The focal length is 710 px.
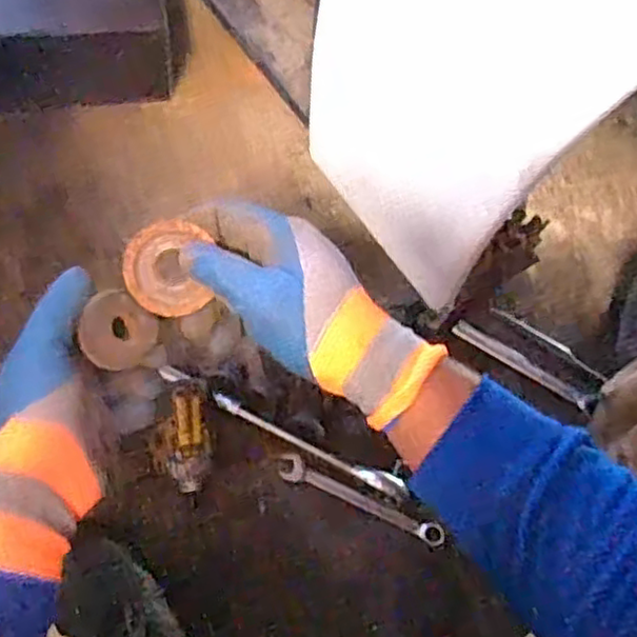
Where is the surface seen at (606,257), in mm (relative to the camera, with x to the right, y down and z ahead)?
(371, -83, 975)

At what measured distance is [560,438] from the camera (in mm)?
387

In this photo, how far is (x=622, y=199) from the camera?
1.018 m

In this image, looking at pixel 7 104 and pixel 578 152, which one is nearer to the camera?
pixel 7 104

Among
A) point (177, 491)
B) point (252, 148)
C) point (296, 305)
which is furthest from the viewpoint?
point (252, 148)

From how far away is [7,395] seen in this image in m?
0.379

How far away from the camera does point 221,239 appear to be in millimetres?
406

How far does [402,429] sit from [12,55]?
72.5 cm

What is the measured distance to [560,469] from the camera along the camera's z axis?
0.388m

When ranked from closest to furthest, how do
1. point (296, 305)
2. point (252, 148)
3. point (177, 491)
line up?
1. point (296, 305)
2. point (177, 491)
3. point (252, 148)

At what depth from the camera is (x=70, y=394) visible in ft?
1.271

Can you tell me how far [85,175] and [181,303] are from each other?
57.4 centimetres

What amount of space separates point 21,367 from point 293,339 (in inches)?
6.01

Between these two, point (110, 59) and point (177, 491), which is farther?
point (110, 59)

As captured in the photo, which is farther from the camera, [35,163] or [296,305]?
[35,163]

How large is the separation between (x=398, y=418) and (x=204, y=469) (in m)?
0.425

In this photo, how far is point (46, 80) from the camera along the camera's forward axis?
0.863 metres

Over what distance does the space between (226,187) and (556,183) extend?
1.486ft

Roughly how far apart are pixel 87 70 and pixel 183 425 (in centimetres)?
48.6

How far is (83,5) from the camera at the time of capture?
2.826 ft

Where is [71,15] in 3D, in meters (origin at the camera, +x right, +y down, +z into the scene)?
(-0.319, -0.390, 0.855)

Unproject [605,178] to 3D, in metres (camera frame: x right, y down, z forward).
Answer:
(0.391, -0.197, 1.022)

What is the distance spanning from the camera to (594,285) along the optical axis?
95.4cm
